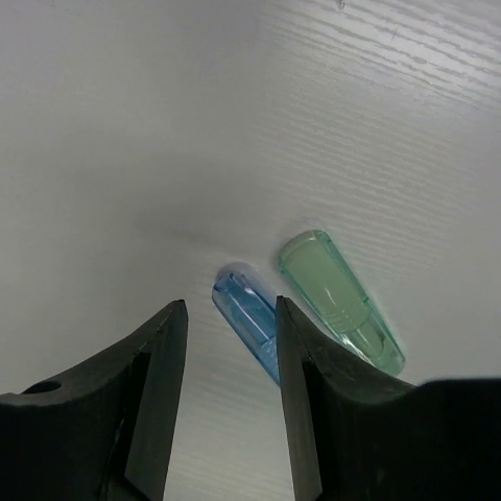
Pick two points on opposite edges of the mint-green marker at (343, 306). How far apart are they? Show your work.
Physical span: about 2.5 cm
Opposite edges: (322, 321), (366, 292)
Apparent span = sqrt((366 - 322)^2 + (321 - 292)^2) = 53 px
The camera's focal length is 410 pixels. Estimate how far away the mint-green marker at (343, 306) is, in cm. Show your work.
Distance = focal length * physical span / apparent span = 410 * 2.5 / 53 = 19.3 cm
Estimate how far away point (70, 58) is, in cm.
17.6
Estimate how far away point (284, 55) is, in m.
0.17
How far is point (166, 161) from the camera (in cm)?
18.7
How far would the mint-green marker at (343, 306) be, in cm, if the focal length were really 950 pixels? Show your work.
Distance = focal length * physical span / apparent span = 950 * 2.5 / 53 = 44.8 cm
